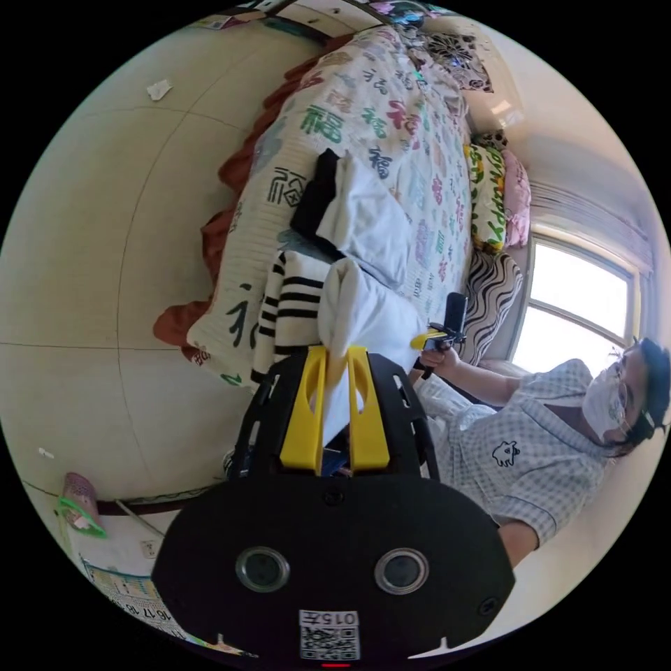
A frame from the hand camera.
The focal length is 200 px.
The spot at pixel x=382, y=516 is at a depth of 0.04 m.
